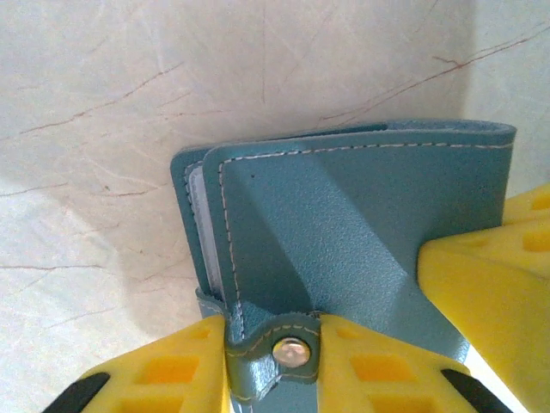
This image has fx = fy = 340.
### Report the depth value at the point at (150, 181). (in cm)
9.2

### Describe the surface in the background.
It is a pale, marble-patterned surface with thin reddish-brown veins.

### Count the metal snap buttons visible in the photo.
There is one metal snap button.

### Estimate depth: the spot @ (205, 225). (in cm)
8.3

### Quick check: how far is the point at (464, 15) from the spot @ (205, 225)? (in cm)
8.1

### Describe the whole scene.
A dark teal, leather-like wallet or card holder with pale stitching and a snap-fastened strap lies on a light, marble-patterned surface. Yellow gripper fingers reach in from the bottom and right edges of the photo, close to the strap and the side of the wallet.

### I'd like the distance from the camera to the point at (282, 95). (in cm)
8.5

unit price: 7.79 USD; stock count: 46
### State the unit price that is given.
The unit price is 7.79 USD.

